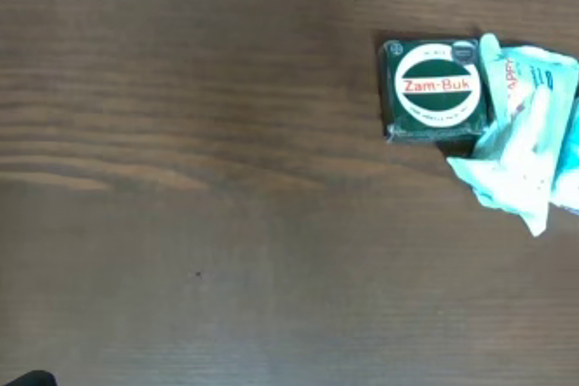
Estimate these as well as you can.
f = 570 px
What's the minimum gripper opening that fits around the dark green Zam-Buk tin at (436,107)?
6.3 centimeters
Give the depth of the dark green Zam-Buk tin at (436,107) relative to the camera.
36.0 centimeters
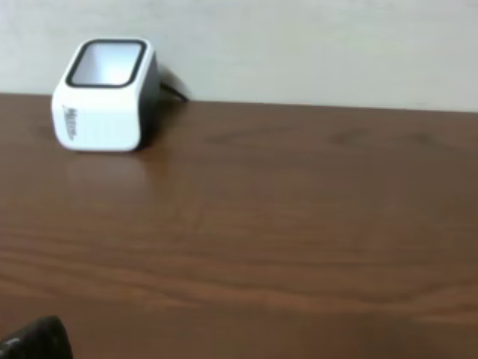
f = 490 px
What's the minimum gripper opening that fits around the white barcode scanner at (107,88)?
10.1 centimeters
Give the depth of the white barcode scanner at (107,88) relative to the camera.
47.7 centimeters
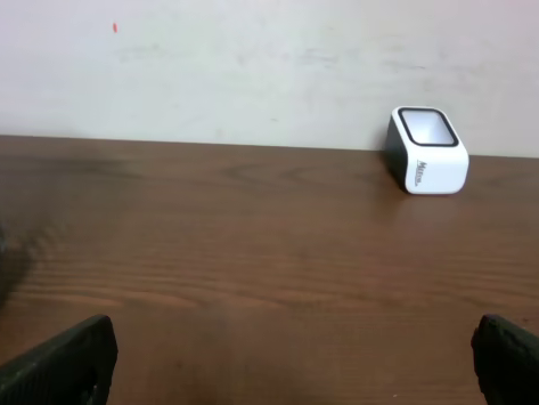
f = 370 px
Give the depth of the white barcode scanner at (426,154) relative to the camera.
48.1 centimeters
